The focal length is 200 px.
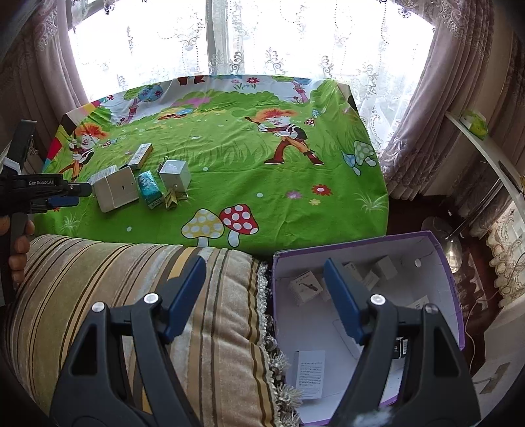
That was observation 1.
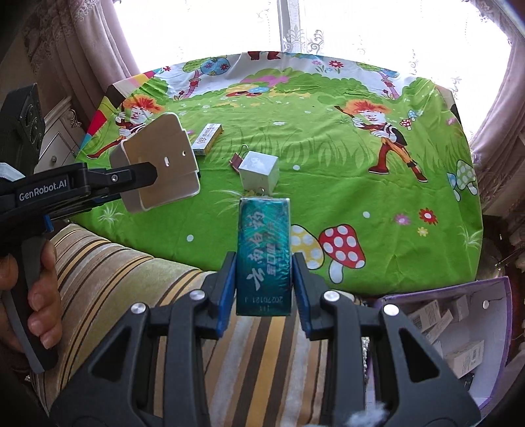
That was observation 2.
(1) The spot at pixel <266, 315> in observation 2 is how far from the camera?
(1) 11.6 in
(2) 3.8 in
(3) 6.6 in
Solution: 2
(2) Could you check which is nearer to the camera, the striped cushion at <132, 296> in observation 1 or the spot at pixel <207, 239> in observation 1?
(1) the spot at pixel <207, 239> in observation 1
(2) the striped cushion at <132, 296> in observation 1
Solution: 2
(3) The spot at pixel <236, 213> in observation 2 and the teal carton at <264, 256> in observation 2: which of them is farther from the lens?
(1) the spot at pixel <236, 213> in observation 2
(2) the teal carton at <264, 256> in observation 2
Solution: 1
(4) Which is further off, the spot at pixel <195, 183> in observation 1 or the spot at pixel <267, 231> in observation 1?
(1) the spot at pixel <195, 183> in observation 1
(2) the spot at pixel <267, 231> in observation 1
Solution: 1
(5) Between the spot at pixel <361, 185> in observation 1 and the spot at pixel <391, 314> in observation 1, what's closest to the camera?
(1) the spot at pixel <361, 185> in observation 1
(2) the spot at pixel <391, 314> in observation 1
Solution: 2
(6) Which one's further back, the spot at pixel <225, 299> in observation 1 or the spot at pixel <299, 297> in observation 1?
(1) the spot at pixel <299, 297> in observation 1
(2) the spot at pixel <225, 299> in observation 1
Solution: 1
